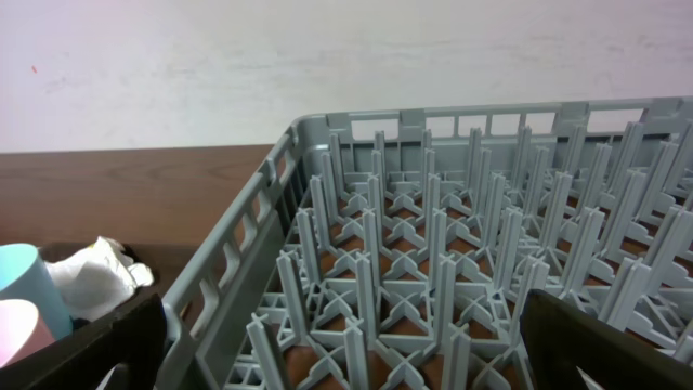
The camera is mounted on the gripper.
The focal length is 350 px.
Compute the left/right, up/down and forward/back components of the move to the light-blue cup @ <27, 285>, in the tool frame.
Go 23.3 cm left, 9.7 cm down and 13.1 cm forward.
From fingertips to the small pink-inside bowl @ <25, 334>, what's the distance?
The gap is 22.2 cm.
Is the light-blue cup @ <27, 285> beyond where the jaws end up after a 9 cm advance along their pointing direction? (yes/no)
Yes.
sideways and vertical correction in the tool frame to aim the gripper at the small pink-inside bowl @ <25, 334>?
Shift 18.7 cm left and 8.9 cm down.
